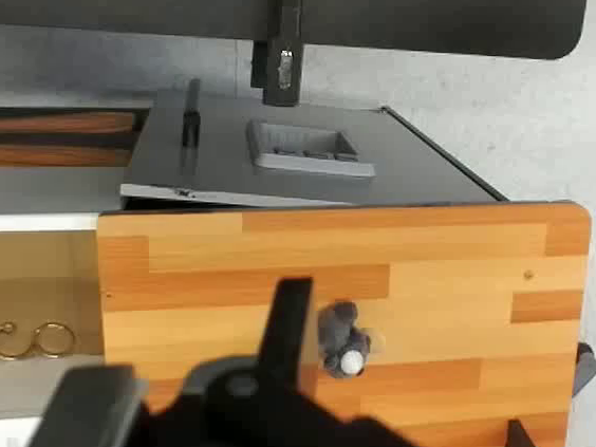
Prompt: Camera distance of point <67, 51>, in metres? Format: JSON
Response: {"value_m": 1.116}

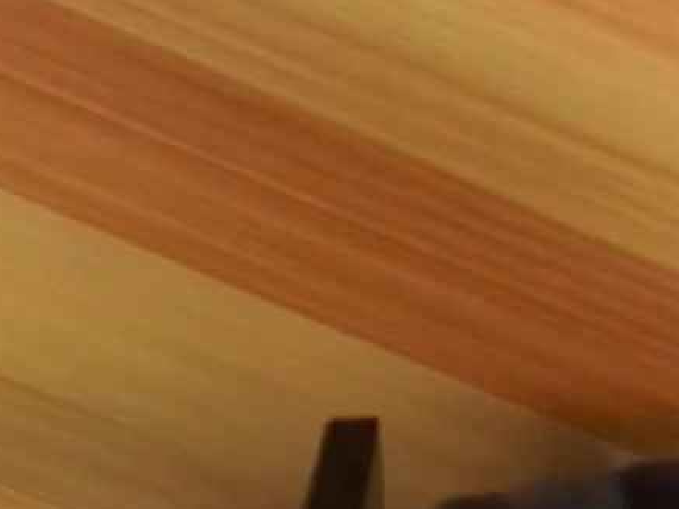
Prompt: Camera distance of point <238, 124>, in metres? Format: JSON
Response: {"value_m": 0.197}

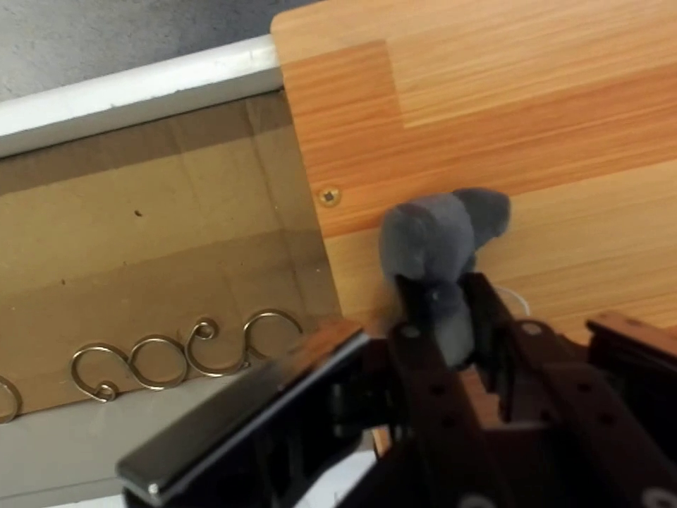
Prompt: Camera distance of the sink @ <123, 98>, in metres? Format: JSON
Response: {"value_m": 0.197}

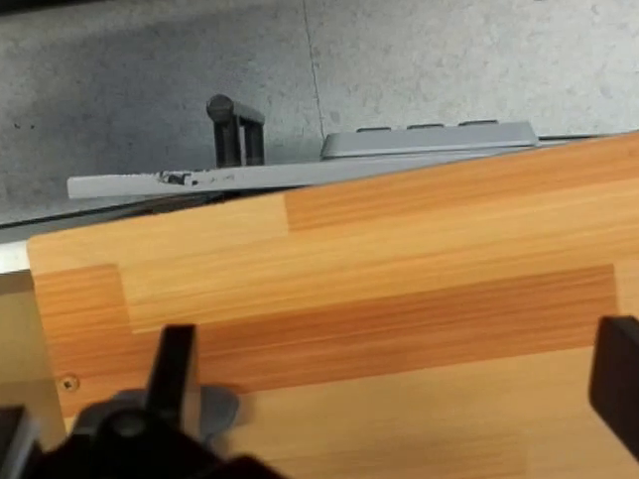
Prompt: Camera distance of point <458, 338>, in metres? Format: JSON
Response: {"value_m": 0.296}

